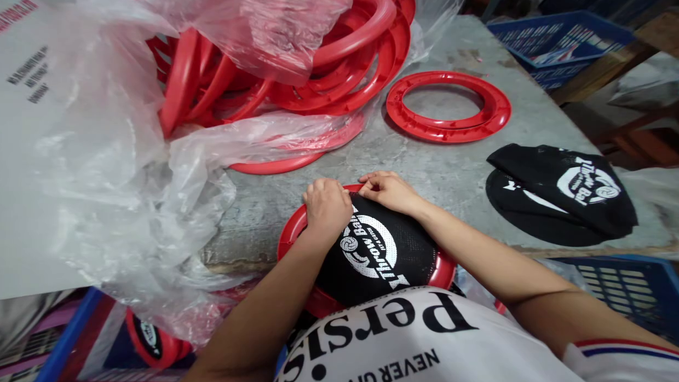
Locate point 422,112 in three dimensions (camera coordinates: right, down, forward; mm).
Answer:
(226, -281, 450)

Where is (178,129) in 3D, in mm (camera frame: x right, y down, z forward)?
(-356, -180, 415)

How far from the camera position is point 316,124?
369 mm

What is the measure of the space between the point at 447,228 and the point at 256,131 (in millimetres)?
378

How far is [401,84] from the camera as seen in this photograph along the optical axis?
44.9 centimetres

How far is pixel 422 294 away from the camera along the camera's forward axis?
200 mm

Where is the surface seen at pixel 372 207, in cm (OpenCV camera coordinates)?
(6.4, 4.2, 32.2)

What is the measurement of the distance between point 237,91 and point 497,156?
732 millimetres

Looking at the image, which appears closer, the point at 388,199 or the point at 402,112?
the point at 388,199

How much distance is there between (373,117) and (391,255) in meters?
0.433

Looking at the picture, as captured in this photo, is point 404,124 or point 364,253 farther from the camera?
point 404,124

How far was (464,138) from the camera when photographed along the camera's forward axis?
1.253ft

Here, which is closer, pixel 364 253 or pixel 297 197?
pixel 364 253

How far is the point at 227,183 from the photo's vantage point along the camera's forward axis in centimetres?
39.3

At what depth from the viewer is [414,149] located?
15.62 inches

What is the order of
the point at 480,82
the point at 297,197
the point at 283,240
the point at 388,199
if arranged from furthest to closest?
1. the point at 480,82
2. the point at 297,197
3. the point at 283,240
4. the point at 388,199

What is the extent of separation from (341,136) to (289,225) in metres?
0.271

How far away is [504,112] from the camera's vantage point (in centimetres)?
38.2

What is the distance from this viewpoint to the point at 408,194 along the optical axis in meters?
0.263

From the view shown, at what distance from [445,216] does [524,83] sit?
0.624 m

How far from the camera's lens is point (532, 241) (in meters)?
0.284

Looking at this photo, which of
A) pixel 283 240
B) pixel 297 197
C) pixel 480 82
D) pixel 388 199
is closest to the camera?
pixel 388 199

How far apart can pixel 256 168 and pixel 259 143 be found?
7.4 cm
